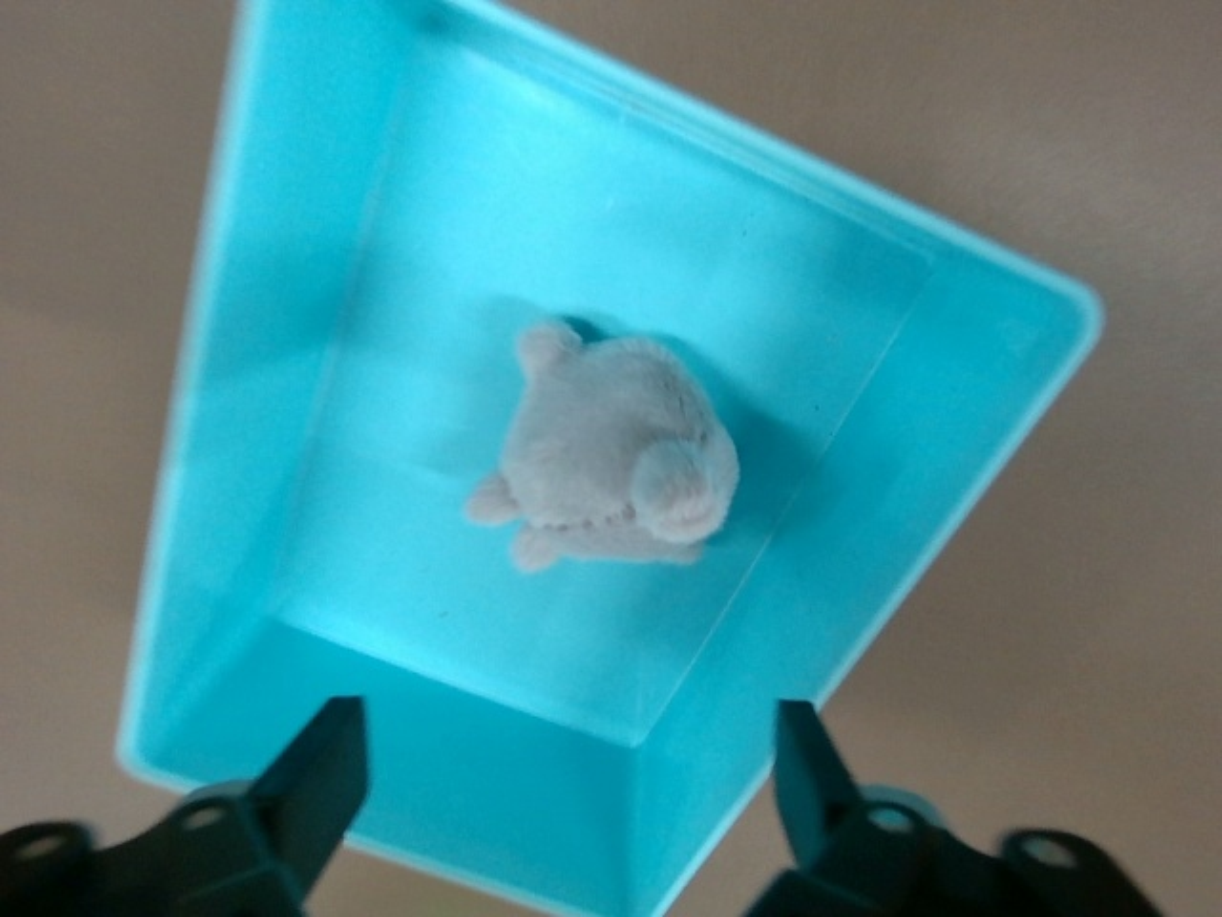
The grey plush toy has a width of 3.5 inches.
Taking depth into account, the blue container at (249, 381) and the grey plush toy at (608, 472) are 5.3 inches apart.
